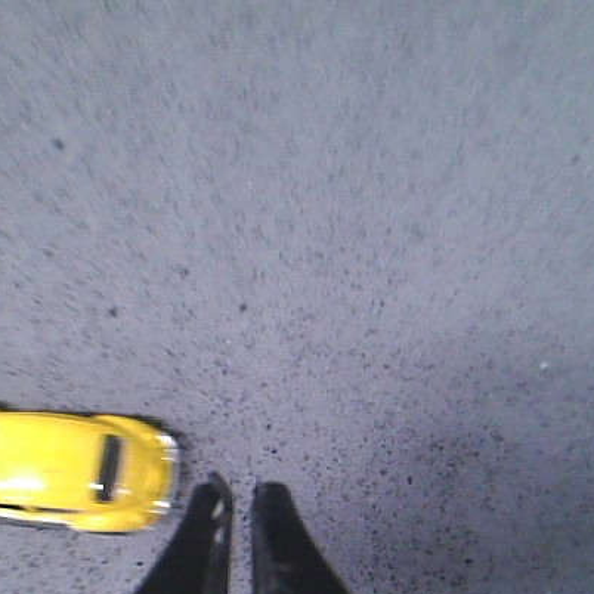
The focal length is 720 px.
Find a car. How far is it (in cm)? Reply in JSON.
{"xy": [95, 472], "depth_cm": 27.6}
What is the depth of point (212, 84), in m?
0.371
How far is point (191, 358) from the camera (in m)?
0.326
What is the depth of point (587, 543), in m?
0.299
